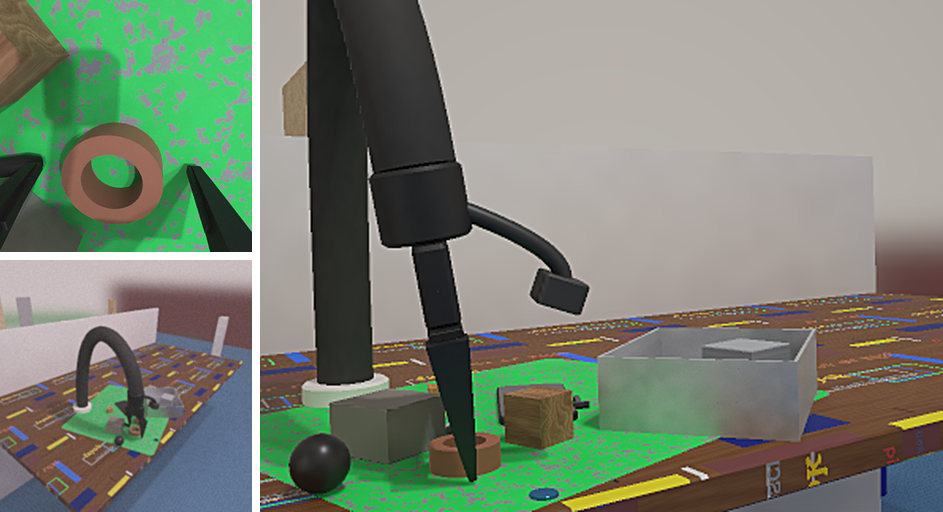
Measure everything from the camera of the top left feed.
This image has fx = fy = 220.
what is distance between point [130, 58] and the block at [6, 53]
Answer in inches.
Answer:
I get 2.2 inches.
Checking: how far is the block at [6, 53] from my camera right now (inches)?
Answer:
3.0 inches or so.
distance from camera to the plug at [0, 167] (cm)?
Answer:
Roughly 13.0 centimetres from the viewpoint.
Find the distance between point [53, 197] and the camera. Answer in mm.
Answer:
Maybe 147 millimetres.
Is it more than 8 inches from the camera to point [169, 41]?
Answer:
No
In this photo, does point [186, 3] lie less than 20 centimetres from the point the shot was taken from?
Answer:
Yes
